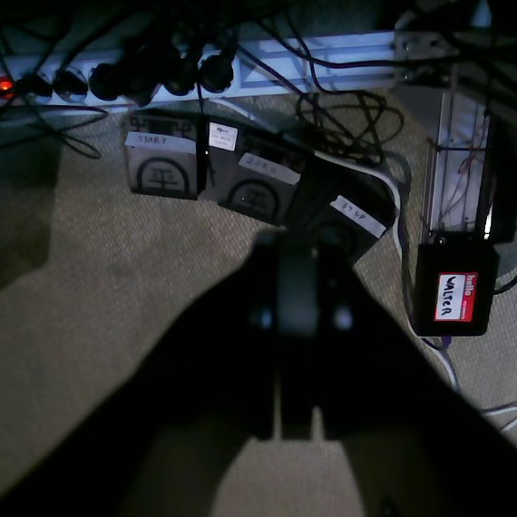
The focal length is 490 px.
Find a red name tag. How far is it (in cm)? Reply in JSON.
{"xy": [457, 293], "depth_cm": 64.3}
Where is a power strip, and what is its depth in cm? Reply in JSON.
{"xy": [267, 68], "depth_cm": 55.8}
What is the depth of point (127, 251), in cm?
74.0
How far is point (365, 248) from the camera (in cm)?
67.8
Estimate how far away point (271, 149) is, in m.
0.620
